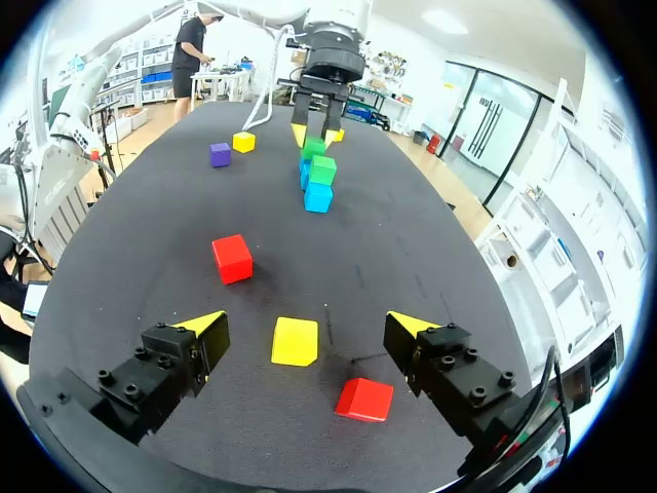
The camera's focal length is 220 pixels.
After a quarter turn counterclockwise, is the green cube @ (322,166) below or above the purple cube @ (220,151)?

above

Assuming they are the same real size, which would fill less of this camera's frame, the yellow cube @ (295,336) or the green cube @ (322,166)?

the green cube

If a crop box centered on the purple cube @ (220,151) were slid until it was centered on the green cube @ (322,166), would it slide right or left?

right

In a depth map coloured red for near and blue for far, would the yellow cube @ (295,336) be redder than the purple cube @ (220,151)?

yes

